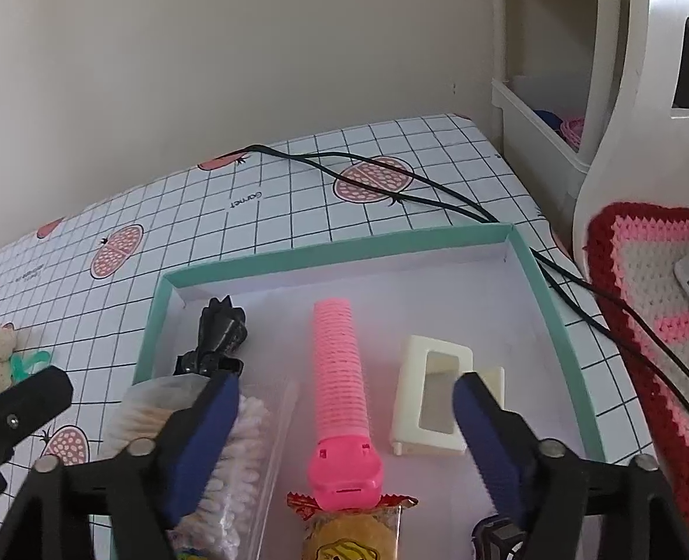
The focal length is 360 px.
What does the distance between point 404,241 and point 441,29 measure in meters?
0.316

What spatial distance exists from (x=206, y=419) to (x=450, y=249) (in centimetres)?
16.9

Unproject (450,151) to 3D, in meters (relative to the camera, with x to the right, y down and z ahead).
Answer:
(0.097, -0.117, 0.303)

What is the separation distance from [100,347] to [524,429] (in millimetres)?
280

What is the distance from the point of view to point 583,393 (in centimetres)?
13.1

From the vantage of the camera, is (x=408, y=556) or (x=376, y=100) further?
(x=376, y=100)

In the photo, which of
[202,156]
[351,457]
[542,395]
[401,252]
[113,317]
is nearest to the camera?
[351,457]

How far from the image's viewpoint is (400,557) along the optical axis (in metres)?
0.123

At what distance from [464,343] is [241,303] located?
14.0 centimetres

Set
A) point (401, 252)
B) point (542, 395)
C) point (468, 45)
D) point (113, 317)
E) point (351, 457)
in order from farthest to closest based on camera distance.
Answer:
point (468, 45) > point (113, 317) > point (401, 252) > point (542, 395) > point (351, 457)

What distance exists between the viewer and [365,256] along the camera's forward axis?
214 millimetres

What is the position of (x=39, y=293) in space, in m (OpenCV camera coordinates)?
(-0.336, 0.015, 0.291)

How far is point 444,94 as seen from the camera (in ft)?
1.337

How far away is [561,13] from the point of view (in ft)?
0.996

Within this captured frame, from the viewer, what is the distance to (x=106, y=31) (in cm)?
28.2

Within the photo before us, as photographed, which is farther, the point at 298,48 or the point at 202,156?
the point at 202,156

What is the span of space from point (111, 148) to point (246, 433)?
1.532ft

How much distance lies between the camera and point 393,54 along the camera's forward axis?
365mm

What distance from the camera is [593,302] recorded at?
7.36 inches

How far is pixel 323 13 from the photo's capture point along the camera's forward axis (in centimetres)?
32.1

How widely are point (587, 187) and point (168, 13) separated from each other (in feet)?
1.459

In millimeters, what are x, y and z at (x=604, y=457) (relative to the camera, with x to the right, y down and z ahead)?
(111, 75, 109)

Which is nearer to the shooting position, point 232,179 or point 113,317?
point 113,317
